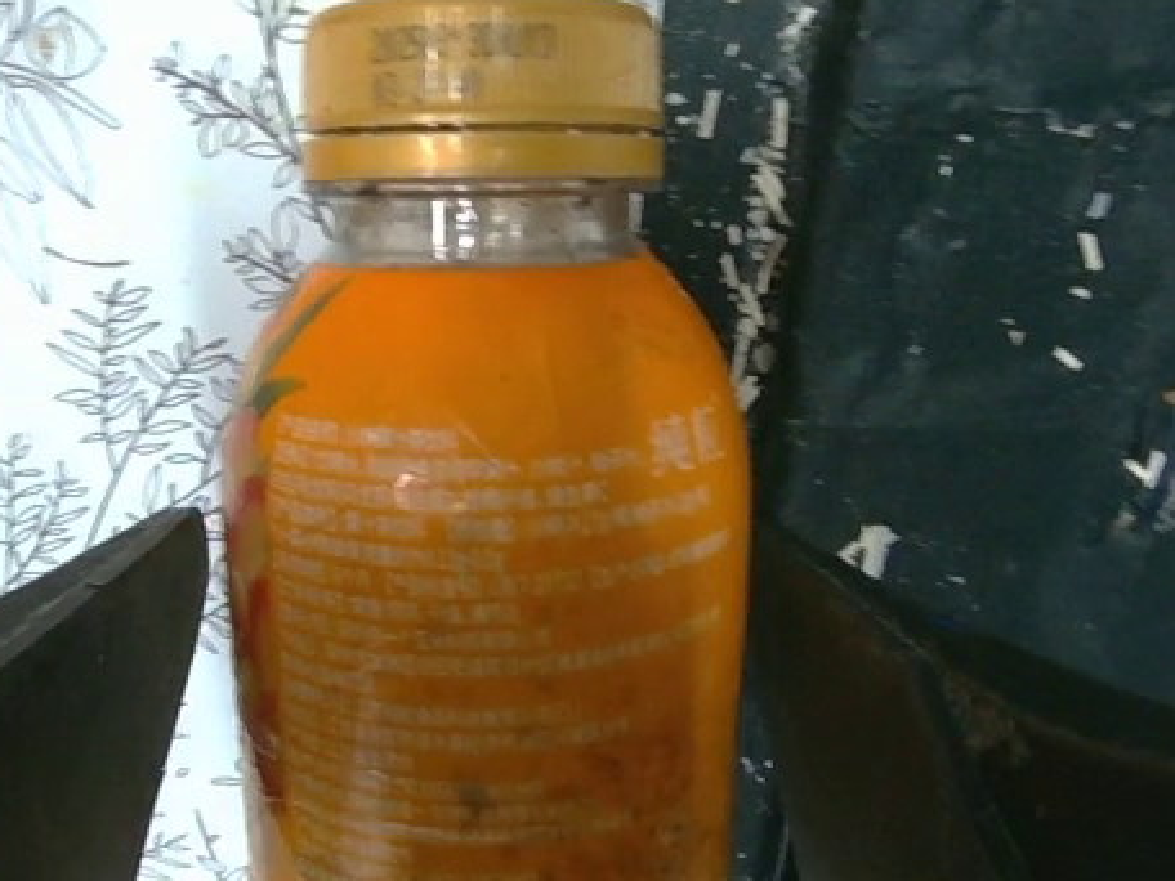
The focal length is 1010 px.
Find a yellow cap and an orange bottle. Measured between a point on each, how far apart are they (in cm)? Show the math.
Yellow cap: pixel (439, 83), depth ≈ 9.6 cm
Orange bottle: pixel (485, 464), depth ≈ 9.4 cm
Offset across the image ≈ 3.6 cm
Depth offset = 9.6 - 9.4 = 0.2 cm
Distance = √(offset across the image² + depth offset²) = √(3.6² + 0.2²) = 3.6 cm
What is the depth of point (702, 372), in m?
0.106
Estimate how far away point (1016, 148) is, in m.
0.140
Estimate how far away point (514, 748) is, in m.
0.099
